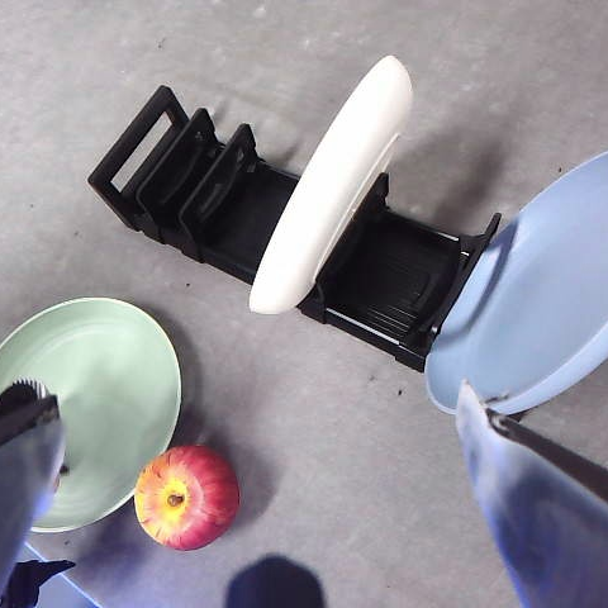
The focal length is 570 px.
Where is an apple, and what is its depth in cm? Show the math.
Location: (186, 490)
Opposite edges: (134, 497), (238, 497)
Apparent size = 238 − 134 = 104 px
True size ≈ 7.2 cm
Depth = focal length × true size / apparent size = 570 × 7.2 / 104 = 39.5 cm
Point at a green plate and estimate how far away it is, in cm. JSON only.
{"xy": [99, 354], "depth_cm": 52.2}
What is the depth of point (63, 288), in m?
0.565
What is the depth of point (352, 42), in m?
0.607
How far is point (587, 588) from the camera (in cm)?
9.0
